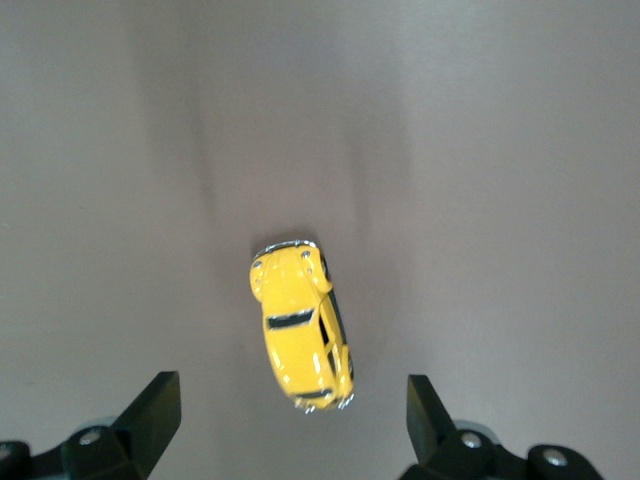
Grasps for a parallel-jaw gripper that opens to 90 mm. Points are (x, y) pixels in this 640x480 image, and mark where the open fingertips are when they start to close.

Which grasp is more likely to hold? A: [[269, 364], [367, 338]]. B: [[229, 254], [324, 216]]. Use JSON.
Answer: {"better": "A", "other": "slips"}

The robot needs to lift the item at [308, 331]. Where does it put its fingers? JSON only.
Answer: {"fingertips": [[260, 331], [353, 309]]}

